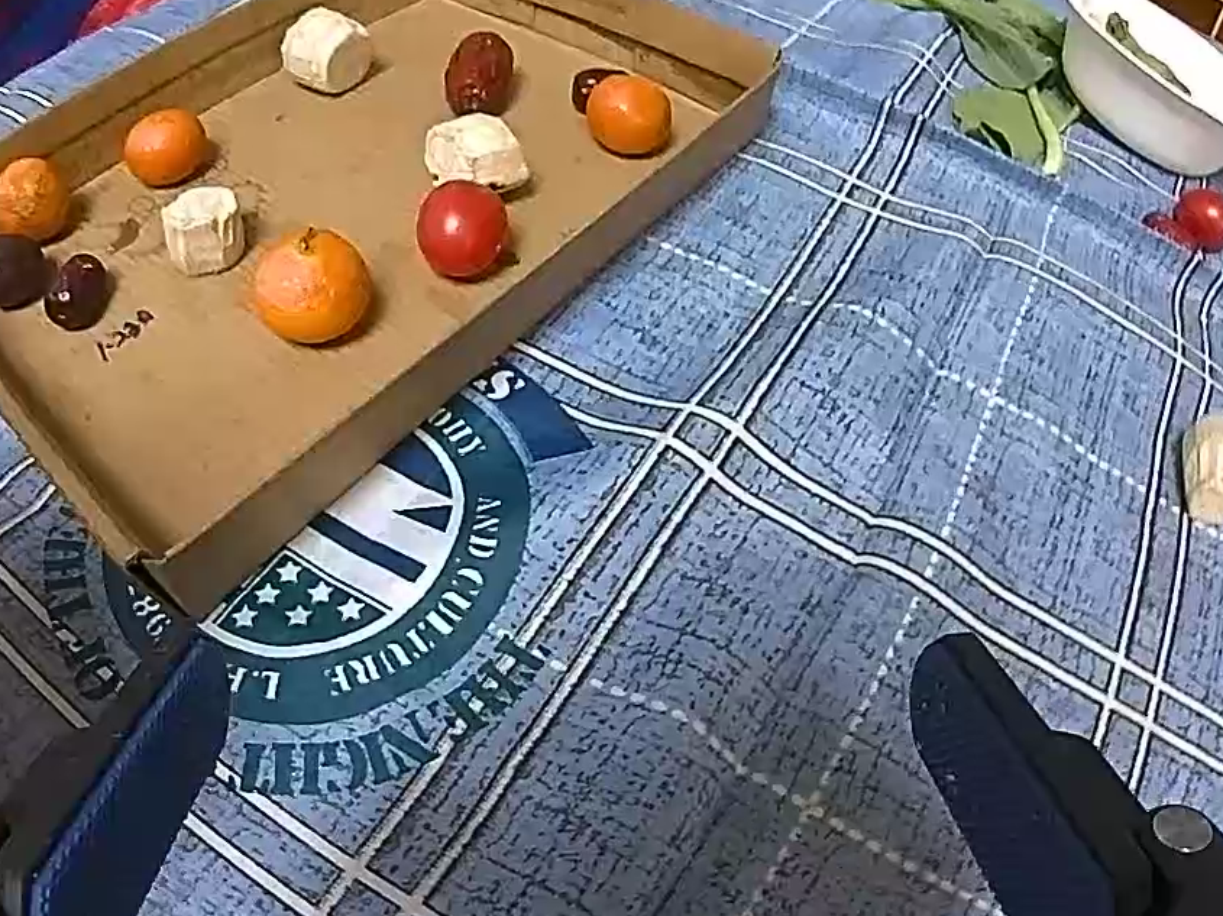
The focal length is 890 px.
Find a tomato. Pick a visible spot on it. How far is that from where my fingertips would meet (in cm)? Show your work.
Where the fingertips would meet: at (575, 631), depth ≈ 12.9 cm
Tomato: at (465, 220), depth ≈ 27.6 cm
Forward = object depth - fingertip depth = 27.6 - 12.9 = 14.7 cm
Right of the fingertips ≈ -3.3 cm
Down from the fingertips ≈ -8.9 cm
Total distance = √(forward² + right² + down²) = √(14.7² + (-3.3)² + (-8.9)²) = 17.5 cm
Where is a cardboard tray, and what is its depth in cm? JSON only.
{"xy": [191, 436], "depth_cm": 24.4}
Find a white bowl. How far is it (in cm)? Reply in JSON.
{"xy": [1197, 135], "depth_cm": 34.8}
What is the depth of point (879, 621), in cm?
22.2
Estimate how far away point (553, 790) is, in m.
0.189
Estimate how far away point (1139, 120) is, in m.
0.367
